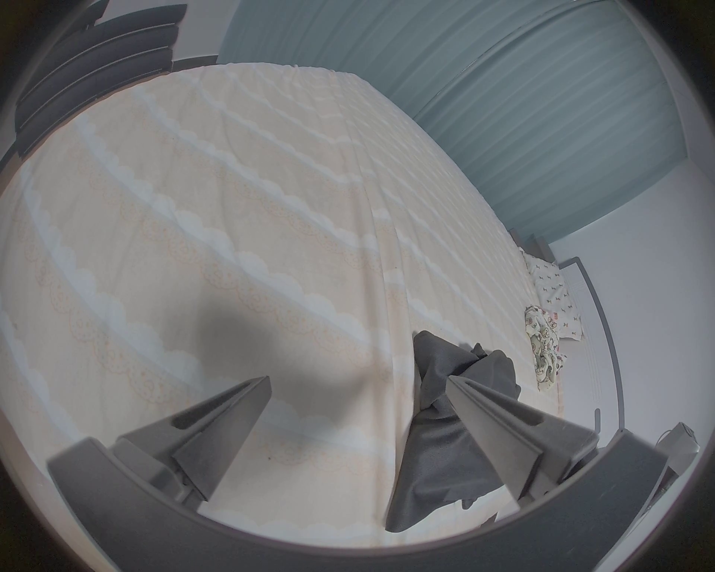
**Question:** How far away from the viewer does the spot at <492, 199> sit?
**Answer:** approx. 129.5 centimeters

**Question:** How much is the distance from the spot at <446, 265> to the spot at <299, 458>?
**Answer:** approx. 30.3 centimeters

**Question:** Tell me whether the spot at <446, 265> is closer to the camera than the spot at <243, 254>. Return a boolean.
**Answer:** false

